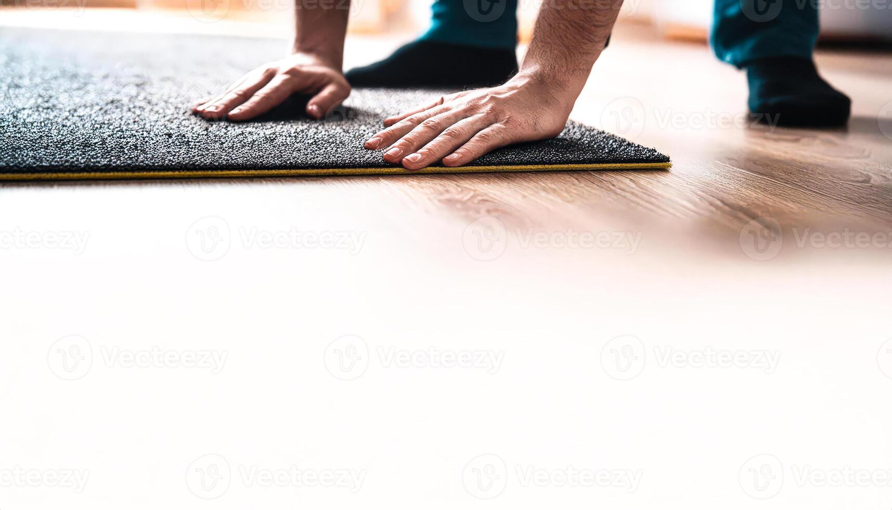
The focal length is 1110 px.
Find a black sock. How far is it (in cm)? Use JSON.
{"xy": [437, 67], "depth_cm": 142.1}
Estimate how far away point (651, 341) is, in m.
0.665
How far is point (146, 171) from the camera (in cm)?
87.6
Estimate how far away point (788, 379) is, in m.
0.638
